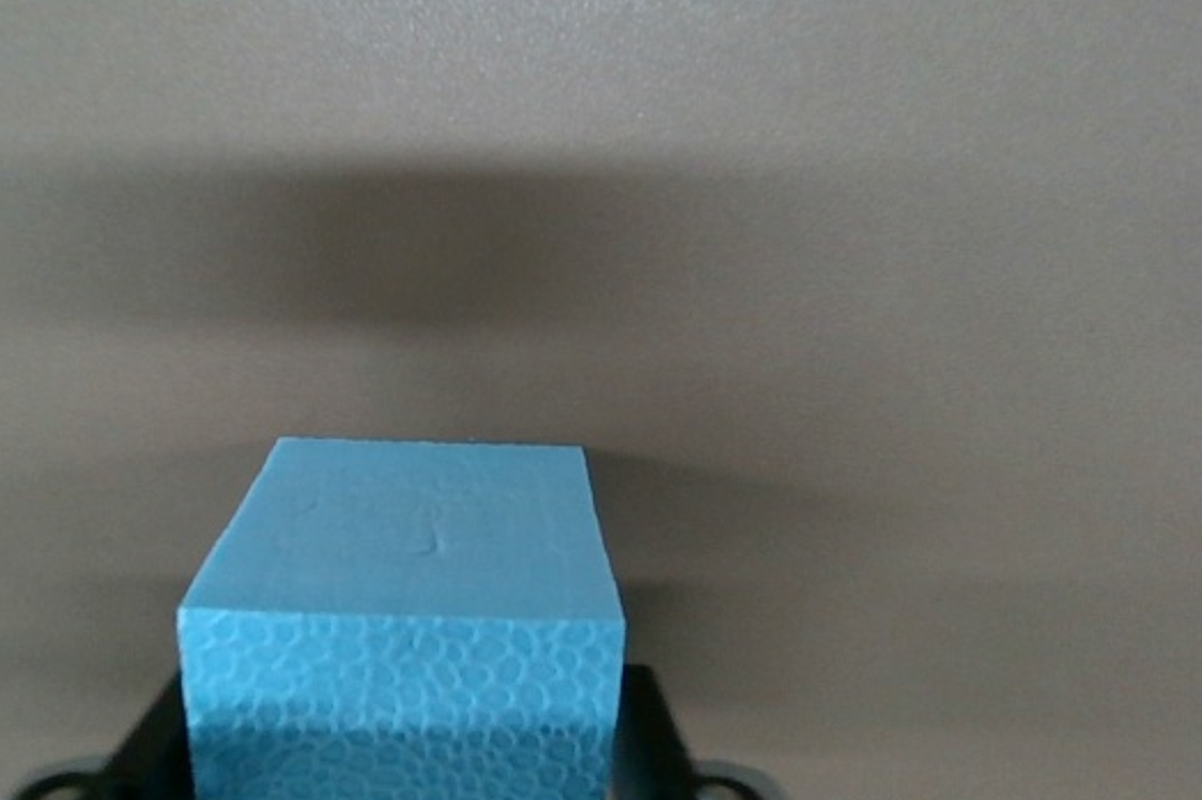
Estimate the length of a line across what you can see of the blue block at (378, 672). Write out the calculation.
Physical size ~ 5.7 cm
Opposite edges: (182, 672), (619, 672)
Apparent size = 619 - 182 = 437 px
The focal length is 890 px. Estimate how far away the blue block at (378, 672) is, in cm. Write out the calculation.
Distance from the camera = focal length * physical size / apparent size = 890 * 5.7 / 437 = 11.6 cm
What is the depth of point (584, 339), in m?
0.157
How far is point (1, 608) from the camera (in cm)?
17.7
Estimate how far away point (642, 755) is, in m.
0.126
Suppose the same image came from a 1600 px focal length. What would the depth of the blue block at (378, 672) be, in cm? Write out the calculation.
Distance from the camera = focal length * physical size / apparent size = 1600 * 5.7 / 437 = 20.9 cm
